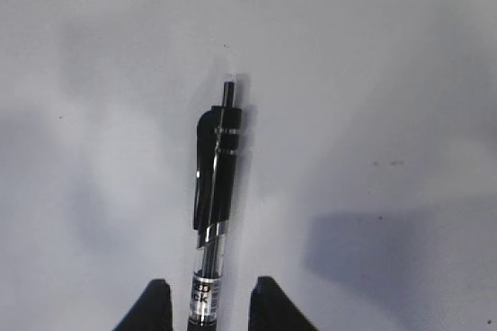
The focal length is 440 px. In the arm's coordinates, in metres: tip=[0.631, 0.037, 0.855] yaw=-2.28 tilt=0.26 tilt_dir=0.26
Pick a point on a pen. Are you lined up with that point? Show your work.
Pen: pixel (218, 125)
Going straight down, the gripper lands at: (233, 226)
Offset right in the image ≈ -0.006 m
Offset up in the image ≈ 0.039 m
Image right, in the arm's axes = (cos(yaw), sin(yaw)) = (cos(-2.28), sin(-2.28)) = (-0.651, -0.759)
Image up, in the arm's axes = (-sin(yaw), cos(yaw)) = (0.759, -0.651)
Move = offset right × image right + offset up × image up = -0.006 × (-0.651, -0.759) + 0.039 × (0.759, -0.651) = (0.034, -0.021) m
Target = tip + move = (0.631, 0.037) + (0.034, -0.021) = (0.665, 0.016) m
Distance to move = √(0.034² + (-0.021)²) = 0.040 m
Lined up (within 0.02 m)? 0.040 ≥ 0.02, so no
